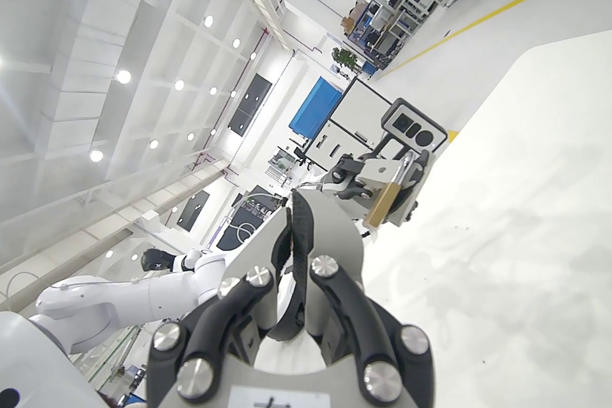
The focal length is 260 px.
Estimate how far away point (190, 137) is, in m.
6.193
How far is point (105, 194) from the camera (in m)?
4.548
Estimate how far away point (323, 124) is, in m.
2.005
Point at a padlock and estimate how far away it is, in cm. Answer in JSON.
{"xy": [383, 199], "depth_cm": 17.0}
